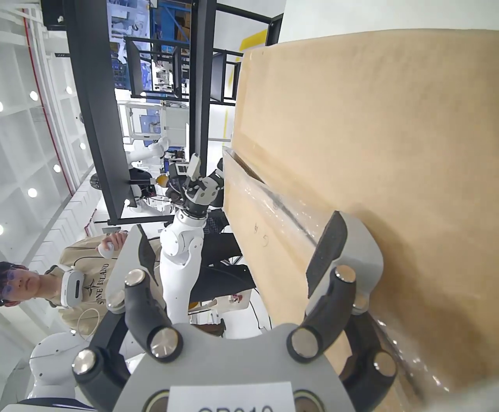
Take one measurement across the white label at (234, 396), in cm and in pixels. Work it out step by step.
Actual size ~ 3.1 cm
Edge pixels: (169, 396), (293, 396)
Size in pixels = 293 - 169 = 124 px
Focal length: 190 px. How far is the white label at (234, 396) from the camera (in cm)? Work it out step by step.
Depth = focal length * actual size / size in pixels = 190 * 3.1 / 124 = 4.8 cm
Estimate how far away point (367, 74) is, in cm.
8.5
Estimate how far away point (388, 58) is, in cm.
7.6
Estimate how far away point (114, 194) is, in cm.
65.5
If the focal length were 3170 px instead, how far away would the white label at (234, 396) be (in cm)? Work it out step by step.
Depth = focal length * actual size / size in pixels = 3170 * 3.1 / 124 = 79.2 cm
